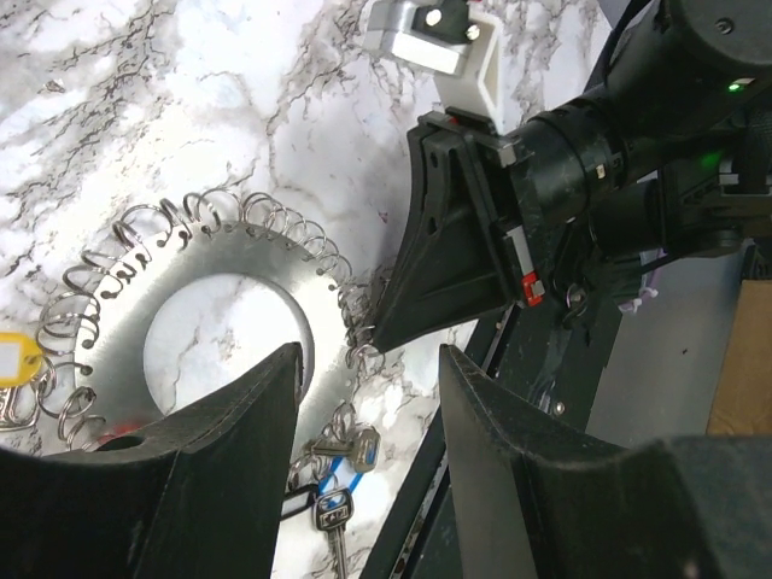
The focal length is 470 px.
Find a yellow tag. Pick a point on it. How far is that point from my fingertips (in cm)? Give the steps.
Where the fingertips would meet: at (368, 354), depth: about 14.9 cm
Yellow tag: at (19, 352), depth: about 19.2 cm
Ahead = object depth - fingertip depth = 19.2 - 14.9 = 4.3 cm
Right of the fingertips: about -14.5 cm
Down from the fingertips: about 0.5 cm
Straight-line distance = sqrt(ahead^2 + right^2 + down^2) = sqrt(4.3^2 + (-14.5)^2 + 0.5^2) = 15.1 cm
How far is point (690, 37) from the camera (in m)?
0.168
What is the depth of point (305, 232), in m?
0.277
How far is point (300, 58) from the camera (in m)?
0.287
